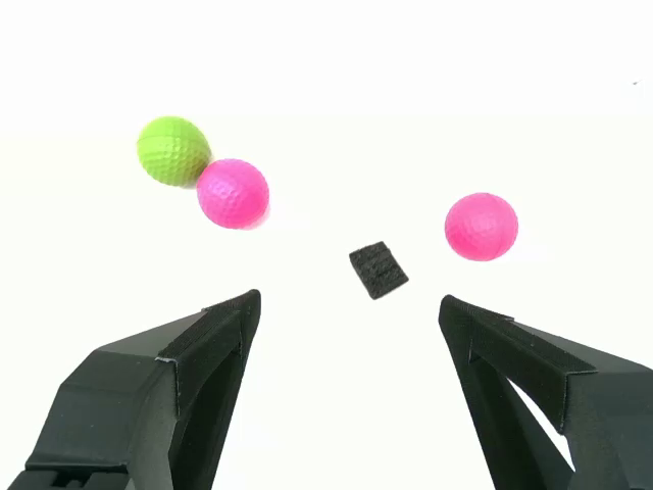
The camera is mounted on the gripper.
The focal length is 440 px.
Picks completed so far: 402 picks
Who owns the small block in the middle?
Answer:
I can't tell who owns it from the photo.
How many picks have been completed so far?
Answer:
402 picks have been completed so far.
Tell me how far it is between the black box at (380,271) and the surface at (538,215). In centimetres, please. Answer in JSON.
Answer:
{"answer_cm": 11.1}
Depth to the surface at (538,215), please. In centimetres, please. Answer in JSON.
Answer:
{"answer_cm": 28.7}
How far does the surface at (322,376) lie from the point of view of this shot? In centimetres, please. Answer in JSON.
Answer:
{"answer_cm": 27.0}
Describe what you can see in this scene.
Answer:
Three dimpled balls and a small dark block lie on a plain white surface. Two of the balls are touching on the left, and the third is on its own to the right. Two gripper fingers reach in from the bottom corners.
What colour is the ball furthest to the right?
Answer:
It's pink.
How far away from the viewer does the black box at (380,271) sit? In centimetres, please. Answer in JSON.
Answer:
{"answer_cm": 26.6}
